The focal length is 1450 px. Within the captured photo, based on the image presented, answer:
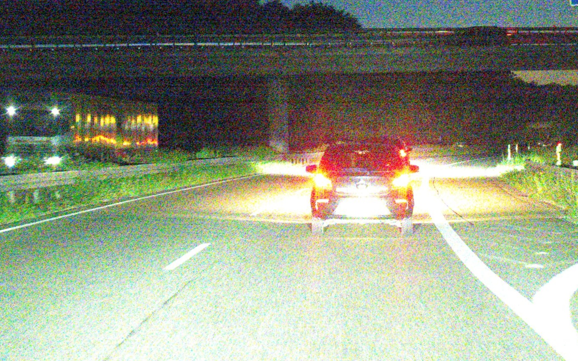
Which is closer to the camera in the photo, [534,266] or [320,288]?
[320,288]

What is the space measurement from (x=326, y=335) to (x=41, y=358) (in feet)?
7.40

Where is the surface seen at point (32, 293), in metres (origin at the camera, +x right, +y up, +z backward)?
(-2.46, -1.08, -14.03)

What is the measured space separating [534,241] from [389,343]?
11.1 metres

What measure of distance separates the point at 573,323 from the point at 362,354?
2.61m

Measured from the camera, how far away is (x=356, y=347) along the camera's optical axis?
10518 millimetres

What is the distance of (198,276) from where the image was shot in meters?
15.7

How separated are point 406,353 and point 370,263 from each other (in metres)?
7.39

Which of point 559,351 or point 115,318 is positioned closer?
point 559,351

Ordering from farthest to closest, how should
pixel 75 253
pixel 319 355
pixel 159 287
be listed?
pixel 75 253 > pixel 159 287 > pixel 319 355

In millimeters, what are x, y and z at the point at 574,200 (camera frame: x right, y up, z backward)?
(6329, -446, -32044)

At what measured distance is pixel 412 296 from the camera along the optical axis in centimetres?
1404

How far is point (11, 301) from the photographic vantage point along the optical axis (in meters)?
13.3

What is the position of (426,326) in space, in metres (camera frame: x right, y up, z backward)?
(1.12, -1.19, -11.85)

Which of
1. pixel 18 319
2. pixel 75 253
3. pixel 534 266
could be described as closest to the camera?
pixel 18 319

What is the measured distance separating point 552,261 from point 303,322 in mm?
7008

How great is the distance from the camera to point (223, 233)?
74.2 feet

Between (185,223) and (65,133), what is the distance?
40.1 m

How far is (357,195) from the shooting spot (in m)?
21.7

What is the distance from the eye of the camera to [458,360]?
9.96 m

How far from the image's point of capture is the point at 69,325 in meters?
11.6

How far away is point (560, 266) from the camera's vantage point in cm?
1739

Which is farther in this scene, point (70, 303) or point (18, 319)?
point (70, 303)
